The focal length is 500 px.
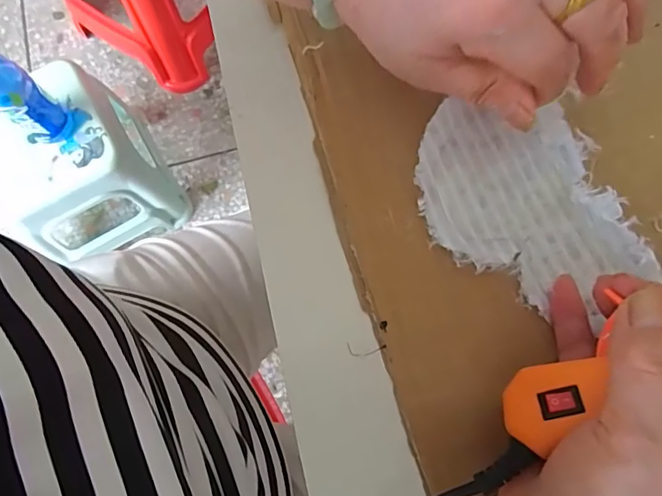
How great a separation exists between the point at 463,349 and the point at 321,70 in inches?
6.54

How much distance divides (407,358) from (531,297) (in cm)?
6.6

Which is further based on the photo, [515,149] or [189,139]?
[189,139]

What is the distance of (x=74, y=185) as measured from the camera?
818mm

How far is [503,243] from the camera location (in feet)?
0.811

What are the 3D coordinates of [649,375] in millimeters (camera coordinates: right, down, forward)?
(101, 41, 161)

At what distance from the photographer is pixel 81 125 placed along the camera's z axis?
2.755ft

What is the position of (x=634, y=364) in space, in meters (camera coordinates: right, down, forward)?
(0.099, 0.038, 0.165)

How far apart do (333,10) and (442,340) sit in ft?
0.529

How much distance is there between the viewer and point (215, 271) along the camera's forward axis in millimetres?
460

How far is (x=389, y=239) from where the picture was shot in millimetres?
253

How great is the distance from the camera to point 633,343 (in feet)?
0.556

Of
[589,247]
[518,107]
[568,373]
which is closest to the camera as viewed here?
[568,373]

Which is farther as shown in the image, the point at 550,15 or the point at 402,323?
the point at 402,323

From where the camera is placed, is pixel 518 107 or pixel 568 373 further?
pixel 518 107

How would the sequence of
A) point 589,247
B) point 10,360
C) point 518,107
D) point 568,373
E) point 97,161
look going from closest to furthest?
point 10,360
point 568,373
point 518,107
point 589,247
point 97,161

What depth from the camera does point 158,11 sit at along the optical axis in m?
1.019

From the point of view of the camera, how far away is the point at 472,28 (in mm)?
197

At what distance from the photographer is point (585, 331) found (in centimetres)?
22.6

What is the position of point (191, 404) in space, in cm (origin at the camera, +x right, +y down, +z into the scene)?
(-8.1, 9.1, 28.0)

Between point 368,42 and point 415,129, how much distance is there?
2.00 inches

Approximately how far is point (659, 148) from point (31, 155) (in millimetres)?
887

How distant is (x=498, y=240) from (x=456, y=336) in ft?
0.168
